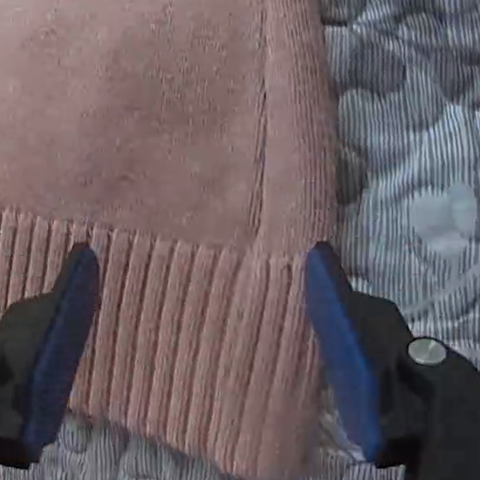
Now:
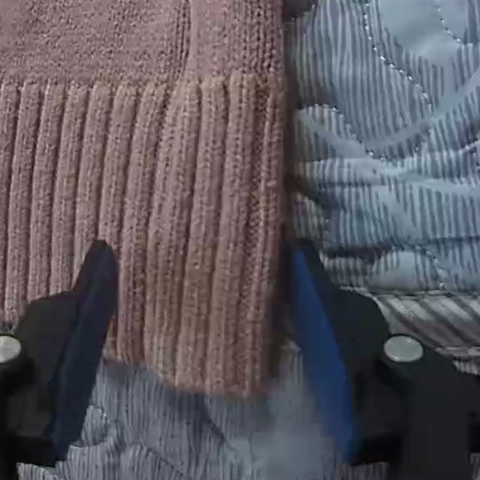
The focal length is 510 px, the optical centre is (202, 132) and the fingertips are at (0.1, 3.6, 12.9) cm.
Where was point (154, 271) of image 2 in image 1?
[222, 391]
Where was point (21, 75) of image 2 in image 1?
[112, 223]
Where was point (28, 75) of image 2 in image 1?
[118, 224]
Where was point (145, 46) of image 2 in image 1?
[222, 217]
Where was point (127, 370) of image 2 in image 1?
[189, 458]
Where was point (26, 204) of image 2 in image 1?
[113, 328]
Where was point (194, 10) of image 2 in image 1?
[267, 198]
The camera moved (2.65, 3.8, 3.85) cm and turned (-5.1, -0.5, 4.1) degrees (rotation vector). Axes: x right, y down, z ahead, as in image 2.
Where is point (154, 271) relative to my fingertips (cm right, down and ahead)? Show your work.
Match in image 1: (222, 391)
Lens distortion: significant, but it mostly cancels in the depth
Corrected for the turn = (222, 391) rotated by (5.1, 0.5, -4.1) degrees = (242, 334)
Shift in x = 242 − 154 = 88 px
Pixels from centre = 242 − 202 = 40 px
Depth = (focal length × move right − pixels from centre × move ahead) / shift = (510 × 2.65 − 40 × 3.85) / 88 = (1351.5 − 154) / 88 = 1197.5 / 88 = 13.6 cm
Right of the camera = (x − centre x) × depth / focal length = (154 − 202) × 13.6 / 510 = -1.3 cm
Down from the camera = (y − centre y) × depth / focal length = (271 − 132) × 13.6 / 510 = 3.7 cm
From the fingertips = (right, down, depth) − fingertips = (-1.3, 3.7, 13.6) − (0.1, 3.6, 12.9) = (-1.4, 0.1, 0.7) cm
Between the fingers? maybe
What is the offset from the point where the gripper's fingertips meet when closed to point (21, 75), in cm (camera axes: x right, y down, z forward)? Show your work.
Match in image 1: (112, 223)
Lens distortion: small
Corrected for the turn = (112, 223) rotated by (5.1, 0.5, -4.1) degrees = (123, 183)
Shift in y = 183 − 75 = 108 px
Pixels from centre = 183 − 132 = 51 px
Depth = (focal length × move down − pixels from centre × move ahead) / shift = (510 × 3.8 − 51 × 3.85) / 108 = (1938 − 196.35) / 108 = 1741.65 / 108 = 16.1 cm
Right of the camera ≈ -6.0 cm
Down from the camera ≈ -1.9 cm
From the fingertips = (right, down, depth) − fingertips = (-6.0, -1.9, 16.1) − (0.1, 3.6, 12.9) = (-6.1, -5.5, 3.2) cm
Between the fingers? no
